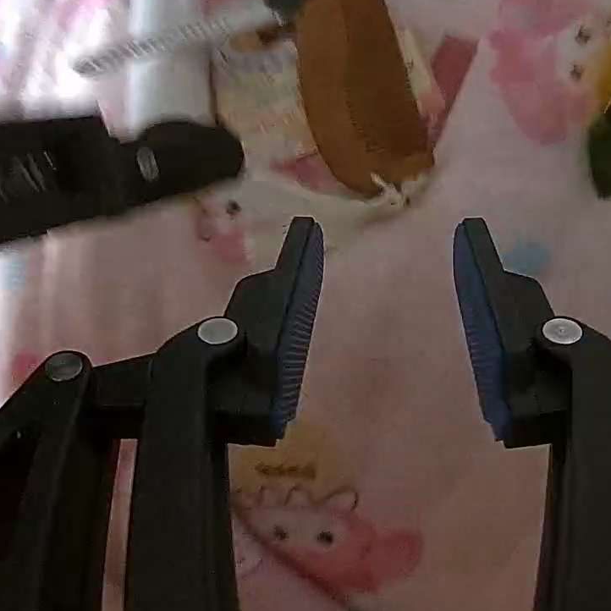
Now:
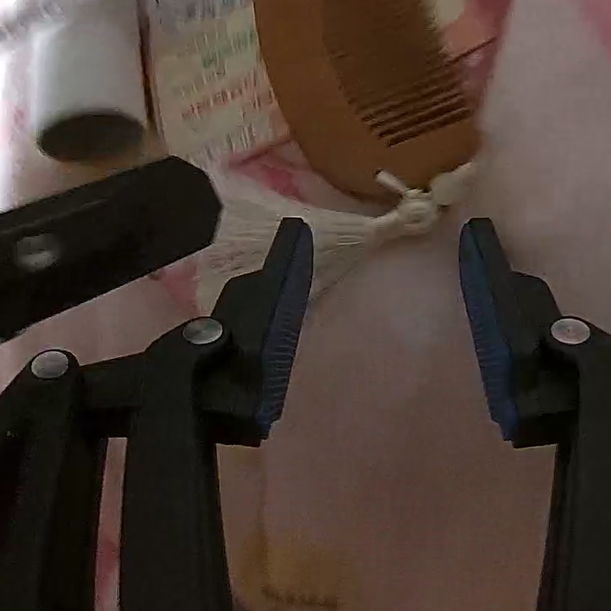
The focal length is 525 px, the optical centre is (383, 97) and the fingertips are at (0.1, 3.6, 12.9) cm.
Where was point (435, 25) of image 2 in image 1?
[413, 95]
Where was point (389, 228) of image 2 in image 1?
[375, 209]
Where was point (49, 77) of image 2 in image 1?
[149, 95]
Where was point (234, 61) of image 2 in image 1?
[279, 103]
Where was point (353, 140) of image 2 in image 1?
[357, 157]
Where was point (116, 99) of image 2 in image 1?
[195, 114]
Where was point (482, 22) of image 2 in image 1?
[441, 96]
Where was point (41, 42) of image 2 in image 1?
[139, 70]
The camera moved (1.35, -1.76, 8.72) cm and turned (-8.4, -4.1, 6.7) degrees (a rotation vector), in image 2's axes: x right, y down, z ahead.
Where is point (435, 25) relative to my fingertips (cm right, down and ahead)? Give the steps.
Same point in image 1: (413, 95)
Lens distortion: too large to triangulate
Depth by eye ~ 14.1 cm
Right of the camera = (x - centre x) * depth / focal length = (435 - 383) * 14.1 / 525 = 1.4 cm
Down from the camera = (y - centre y) * depth / focal length = (25 - 97) * 14.1 / 525 = -1.9 cm
Offset = (right, down, depth) - fingertips = (1.4, -1.9, 14.1) - (0.1, 3.6, 12.9) = (1.3, -5.5, 1.2) cm
Between the fingers? no
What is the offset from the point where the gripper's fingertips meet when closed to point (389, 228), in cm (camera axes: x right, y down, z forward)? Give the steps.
Same point in image 1: (375, 209)
Lens distortion: small
With the camera's turn undone = (375, 209) rotated by (8.4, 4.1, -6.7) degrees = (421, 129)
Shift in y = 129 - 228 = -99 px
Pixels from centre = 129 - 97 = 32 px
Depth = (focal length * move down - pixels from centre * move ahead) / shift = (525 * (-1.76) - 32 * 8.72) / (-99) = (-924 - 279.04) / (-99) = -1203.04 / (-99) = 12.2 cm
Right of the camera = (x - centre x) * depth / focal length = (389 - 383) * 12.2 / 525 = 0.1 cm
Down from the camera = (y - centre y) * depth / focal length = (228 - 97) * 12.2 / 525 = 3.0 cm
Offset = (right, down, depth) - fingertips = (0.1, 3.0, 12.2) - (0.1, 3.6, 12.9) = (0.0, -0.6, -0.7) cm
Between the fingers? yes
